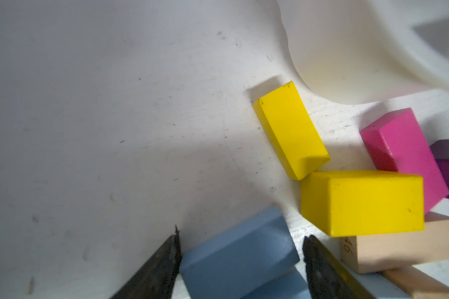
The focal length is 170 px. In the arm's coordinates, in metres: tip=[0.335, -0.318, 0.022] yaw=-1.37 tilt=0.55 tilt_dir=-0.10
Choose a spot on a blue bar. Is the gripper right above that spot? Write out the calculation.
Blue bar: pixel (237, 255)
Where the gripper would land: (240, 242)
Gap right in the image: about -0.003 m
Gap up in the image: about -0.004 m
Image right, in the arm's axes = (cos(yaw), sin(yaw)) = (cos(-1.37), sin(-1.37)) = (0.199, -0.980)
Image up, in the arm's axes = (-sin(yaw), cos(yaw)) = (0.980, 0.199)
Move = gap right * image right + gap up * image up = -0.003 * (0.199, -0.980) + (-0.004) * (0.980, 0.199) = (-0.005, 0.002) m
Target = tip + move = (0.335, -0.318) + (-0.005, 0.002) = (0.330, -0.316) m
Distance to move = sqrt((-0.005)^2 + 0.002^2) = 0.005 m
Lined up (within 0.02 m)? 0.005 < 0.02, so yes
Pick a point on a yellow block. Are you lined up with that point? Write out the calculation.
Yellow block: pixel (363, 203)
Where the gripper would land: (240, 242)
Gap right in the image: about 0.060 m
Gap up in the image: about 0.024 m
Image right, in the arm's axes = (cos(yaw), sin(yaw)) = (cos(-1.37), sin(-1.37)) = (0.199, -0.980)
Image up, in the arm's axes = (-sin(yaw), cos(yaw)) = (0.980, 0.199)
Move = gap right * image right + gap up * image up = 0.060 * (0.199, -0.980) + 0.024 * (0.980, 0.199) = (0.035, -0.054) m
Target = tip + move = (0.335, -0.318) + (0.035, -0.054) = (0.370, -0.372) m
Distance to move = sqrt(0.035^2 + (-0.054)^2) = 0.064 m
Lined up (within 0.02 m)? 0.064 >= 0.02, so no
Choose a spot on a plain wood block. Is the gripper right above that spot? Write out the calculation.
Plain wood block: pixel (402, 242)
Where the gripper would land: (240, 242)
Gap right in the image: about 0.100 m
Gap up in the image: about -0.004 m
Image right, in the arm's axes = (cos(yaw), sin(yaw)) = (cos(-1.37), sin(-1.37)) = (0.199, -0.980)
Image up, in the arm's axes = (-sin(yaw), cos(yaw)) = (0.980, 0.199)
Move = gap right * image right + gap up * image up = 0.100 * (0.199, -0.980) + (-0.004) * (0.980, 0.199) = (0.016, -0.099) m
Target = tip + move = (0.335, -0.318) + (0.016, -0.099) = (0.351, -0.417) m
Distance to move = sqrt(0.016^2 + (-0.099)^2) = 0.100 m
Lined up (within 0.02 m)? 0.100 >= 0.02, so no
